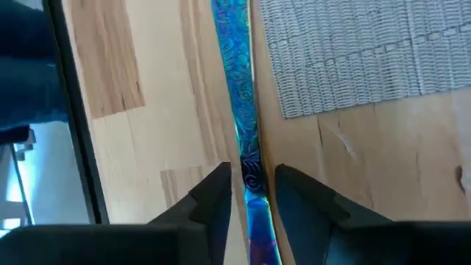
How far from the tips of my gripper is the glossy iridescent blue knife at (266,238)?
29 mm
